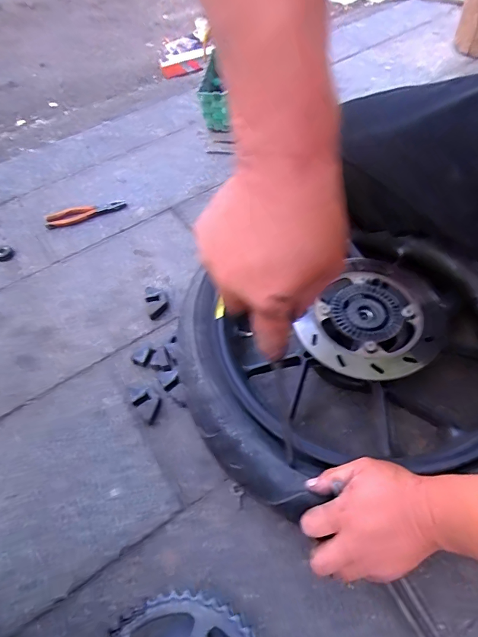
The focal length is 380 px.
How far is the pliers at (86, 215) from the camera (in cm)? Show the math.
Edge pixels: (45, 223), (126, 202)
Actual span across the view ≈ 20.9 cm
Span in the image = √((126 - 45)² + (223 - 202)²) = 84 px
Depth = focal length × actual span / span in the image = 380 × 20.9 / 84 = 94.5 cm
